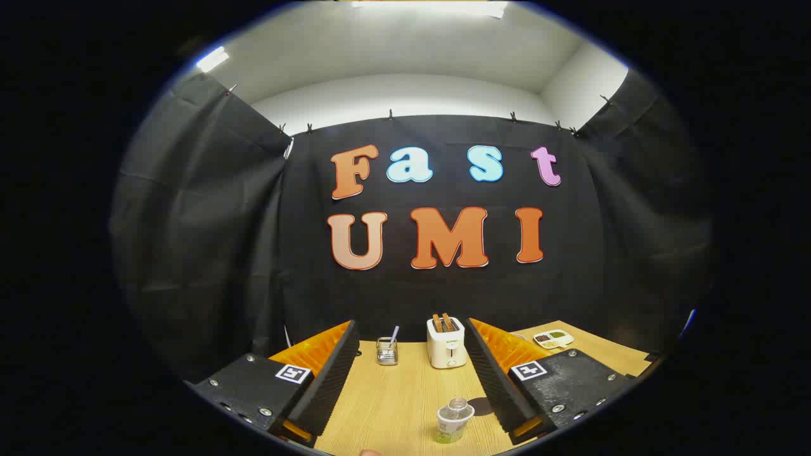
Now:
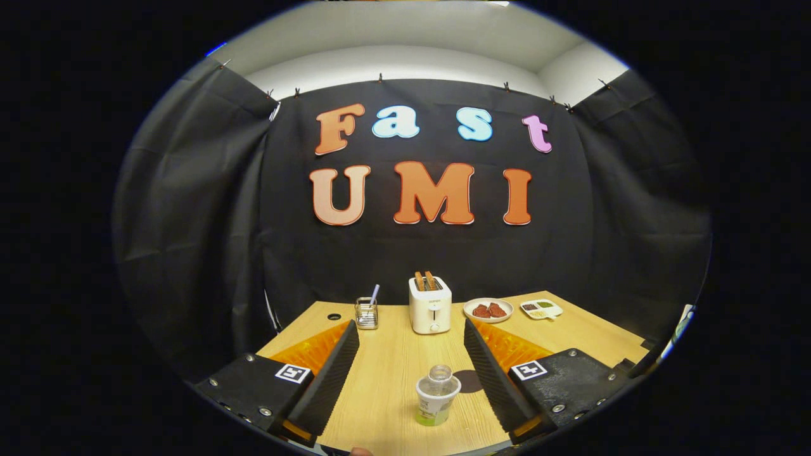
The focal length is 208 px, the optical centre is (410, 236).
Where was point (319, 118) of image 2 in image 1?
[334, 159]
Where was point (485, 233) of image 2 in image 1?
[499, 273]
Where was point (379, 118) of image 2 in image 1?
[392, 161]
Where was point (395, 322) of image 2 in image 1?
[414, 357]
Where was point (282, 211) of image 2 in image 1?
[302, 253]
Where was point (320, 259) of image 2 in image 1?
[341, 300]
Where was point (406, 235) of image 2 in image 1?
[423, 279]
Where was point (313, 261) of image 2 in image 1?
[333, 302]
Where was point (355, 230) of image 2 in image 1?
[374, 274]
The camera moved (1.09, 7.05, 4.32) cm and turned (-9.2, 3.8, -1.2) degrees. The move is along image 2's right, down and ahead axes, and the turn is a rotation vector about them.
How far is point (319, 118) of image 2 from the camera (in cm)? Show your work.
Same point in image 1: (334, 159)
Lens distortion: too large to triangulate
Depth by eye ≈ 81.9 cm
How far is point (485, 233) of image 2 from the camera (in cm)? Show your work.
Same point in image 1: (499, 273)
Lens distortion: too large to triangulate
Depth by eye ≈ 85.6 cm
